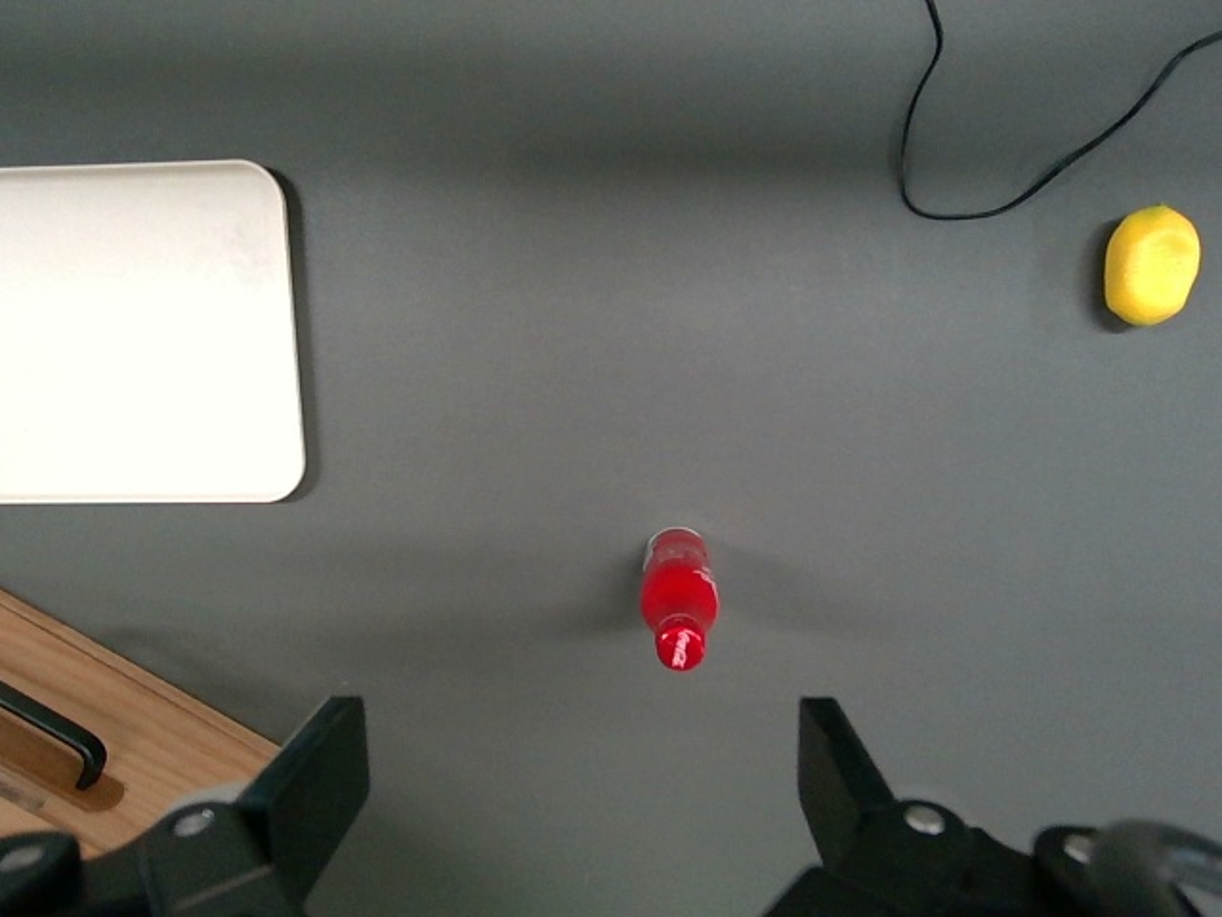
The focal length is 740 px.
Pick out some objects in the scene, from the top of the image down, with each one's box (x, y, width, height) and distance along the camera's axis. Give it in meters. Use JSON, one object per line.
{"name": "white tray", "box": [0, 160, 304, 342], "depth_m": 0.598}
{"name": "yellow lemon", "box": [1104, 204, 97, 121], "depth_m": 0.521}
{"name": "red bottle", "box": [642, 527, 76, 144], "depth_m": 0.470}
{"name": "wooden drawer", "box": [0, 590, 277, 266], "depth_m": 0.586}

